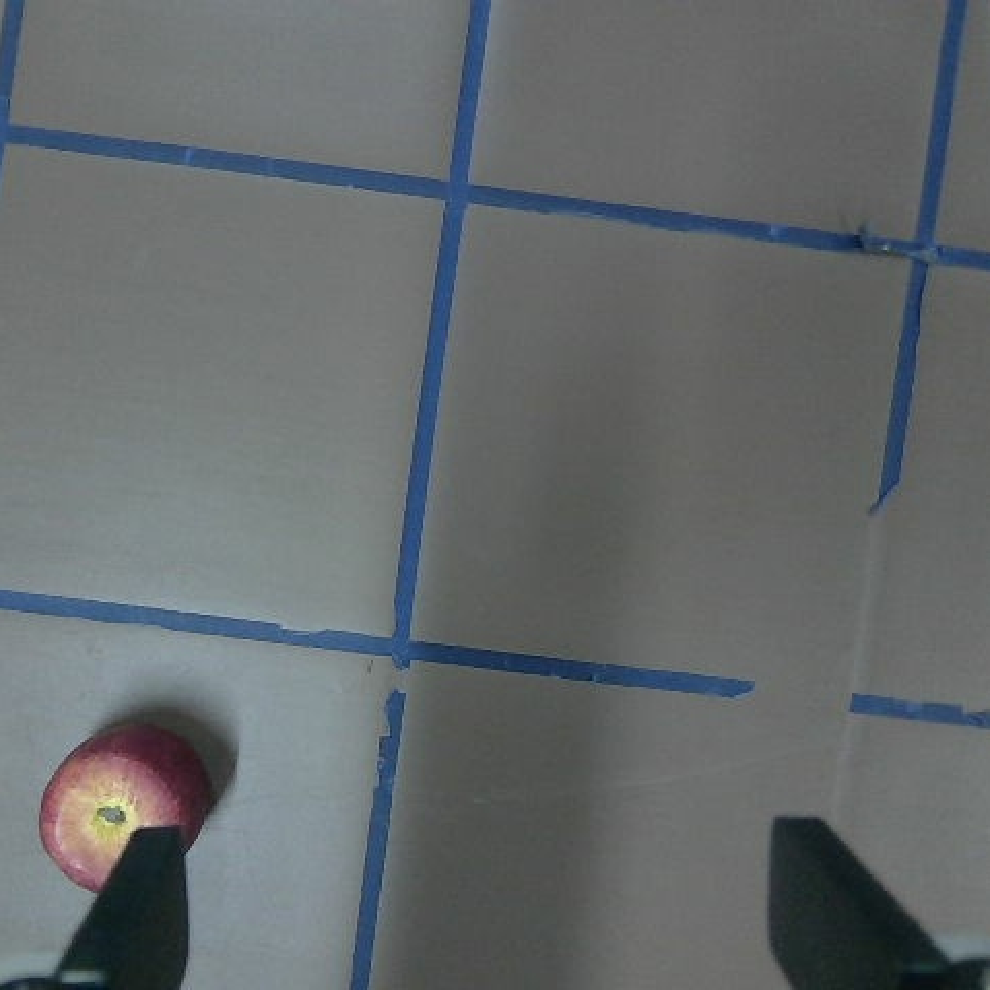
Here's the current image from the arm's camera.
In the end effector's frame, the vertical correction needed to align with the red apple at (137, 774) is 0.099 meters down.
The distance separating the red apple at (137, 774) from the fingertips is 0.314 meters.
